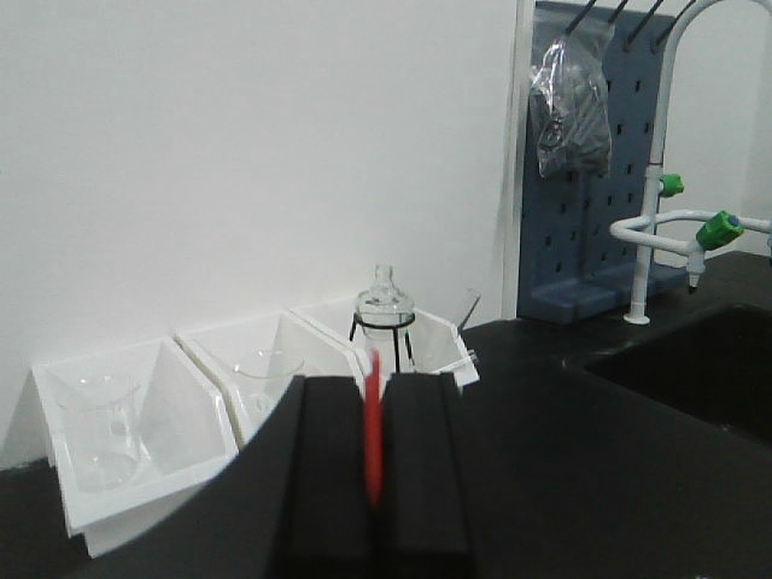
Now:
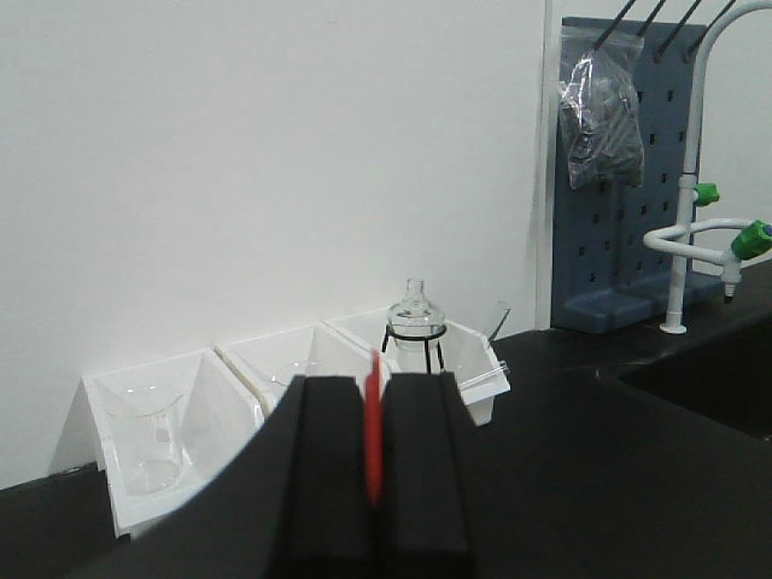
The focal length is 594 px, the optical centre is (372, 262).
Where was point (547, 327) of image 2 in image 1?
[513, 317]
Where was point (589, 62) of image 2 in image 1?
[560, 47]
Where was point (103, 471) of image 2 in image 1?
[54, 466]
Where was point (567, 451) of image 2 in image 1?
[535, 441]
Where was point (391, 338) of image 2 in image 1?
[358, 326]
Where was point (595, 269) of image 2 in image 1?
[562, 259]
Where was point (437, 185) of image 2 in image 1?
[407, 171]
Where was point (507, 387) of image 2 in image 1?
[476, 377]
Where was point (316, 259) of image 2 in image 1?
[282, 246]
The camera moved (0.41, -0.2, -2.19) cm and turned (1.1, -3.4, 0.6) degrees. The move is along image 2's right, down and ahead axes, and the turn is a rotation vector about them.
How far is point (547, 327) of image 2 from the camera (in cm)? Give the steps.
Same point in image 1: (513, 317)
Lens distortion: small
Corrected for the turn = (513, 317) rotated by (-1.1, 3.4, -0.6) degrees = (552, 328)
Shift in x = 552 - 547 = 5 px, too small to triangulate
Depth by eye: about 111.5 cm
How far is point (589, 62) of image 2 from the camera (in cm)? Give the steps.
Same point in image 1: (560, 47)
Lens distortion: small
Corrected for the turn = (560, 47) rotated by (-1.1, 3.4, -0.6) degrees = (596, 53)
Shift in y = 53 - 62 = -9 px, too small to triangulate
Depth by eye: about 100.7 cm
